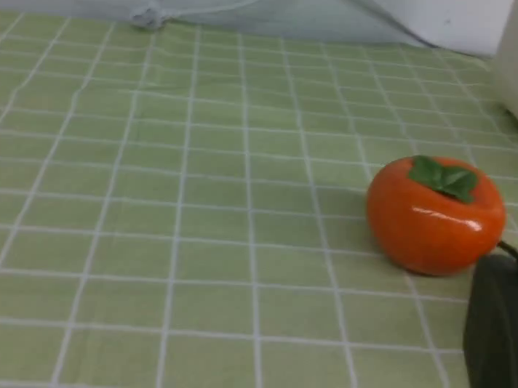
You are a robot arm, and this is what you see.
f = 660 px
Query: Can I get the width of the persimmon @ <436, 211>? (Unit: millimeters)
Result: 76 millimeters.
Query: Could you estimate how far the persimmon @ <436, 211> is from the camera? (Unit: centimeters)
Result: 35.7 centimeters.
